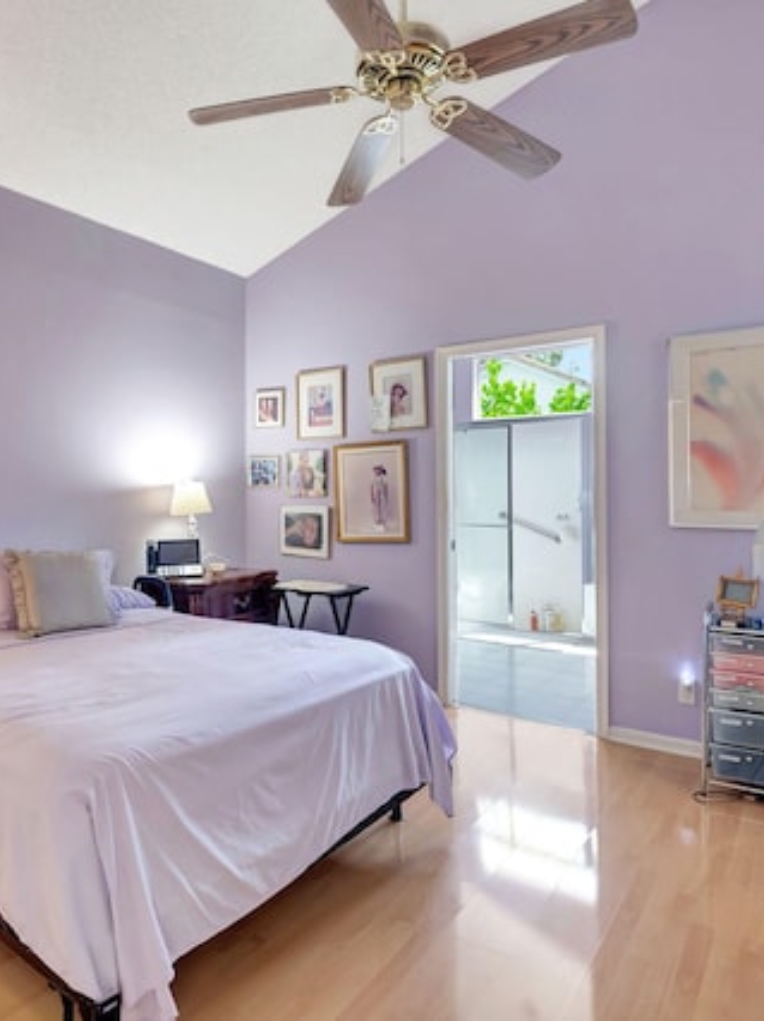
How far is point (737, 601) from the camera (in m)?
3.215
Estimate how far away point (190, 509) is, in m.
4.566
